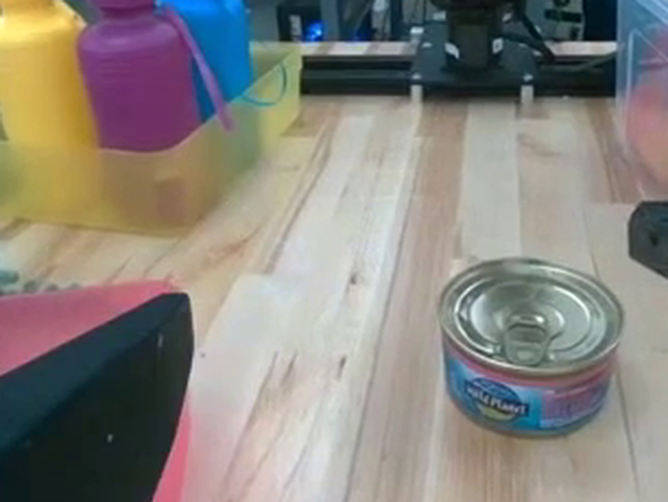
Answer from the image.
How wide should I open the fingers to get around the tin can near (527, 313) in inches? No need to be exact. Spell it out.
three inches
